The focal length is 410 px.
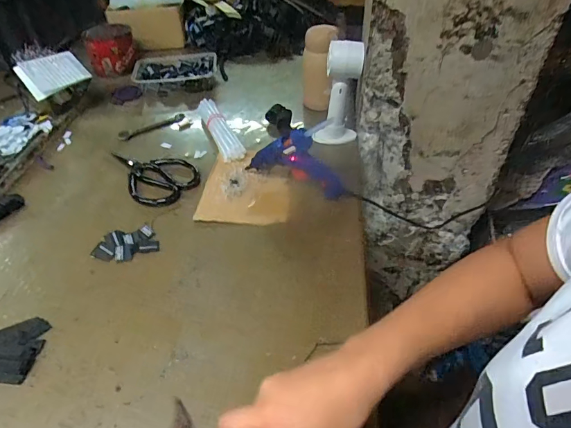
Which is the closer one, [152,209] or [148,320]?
[148,320]

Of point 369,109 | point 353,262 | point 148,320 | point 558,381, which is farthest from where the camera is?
point 369,109

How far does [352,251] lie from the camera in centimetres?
51.0

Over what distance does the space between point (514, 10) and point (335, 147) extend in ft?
1.01

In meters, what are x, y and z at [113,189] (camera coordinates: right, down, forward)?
(-0.262, -0.038, 0.621)

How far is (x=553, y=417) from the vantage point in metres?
0.22

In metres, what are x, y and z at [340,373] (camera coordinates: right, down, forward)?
(0.041, 0.120, 0.304)

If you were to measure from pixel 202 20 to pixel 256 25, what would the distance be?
5.42 inches

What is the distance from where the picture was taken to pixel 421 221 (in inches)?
27.07

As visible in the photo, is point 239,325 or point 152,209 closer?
point 239,325

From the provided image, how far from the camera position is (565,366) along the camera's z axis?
224mm

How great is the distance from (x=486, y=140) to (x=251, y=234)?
0.36 meters

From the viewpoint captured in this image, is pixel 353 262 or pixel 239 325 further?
pixel 353 262

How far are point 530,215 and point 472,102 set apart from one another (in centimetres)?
38.6

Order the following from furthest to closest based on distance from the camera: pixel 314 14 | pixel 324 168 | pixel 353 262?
pixel 314 14
pixel 324 168
pixel 353 262

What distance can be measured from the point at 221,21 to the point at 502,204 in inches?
30.68

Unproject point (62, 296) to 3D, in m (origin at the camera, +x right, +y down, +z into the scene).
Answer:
(-0.260, 0.097, 0.473)

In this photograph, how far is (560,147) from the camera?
75.9cm

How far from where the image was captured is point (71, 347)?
1.389ft

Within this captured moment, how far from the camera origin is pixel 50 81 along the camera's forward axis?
28.49 inches

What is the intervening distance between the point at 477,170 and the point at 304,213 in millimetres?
279

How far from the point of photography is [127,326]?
0.44 m

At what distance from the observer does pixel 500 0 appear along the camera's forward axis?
452 millimetres
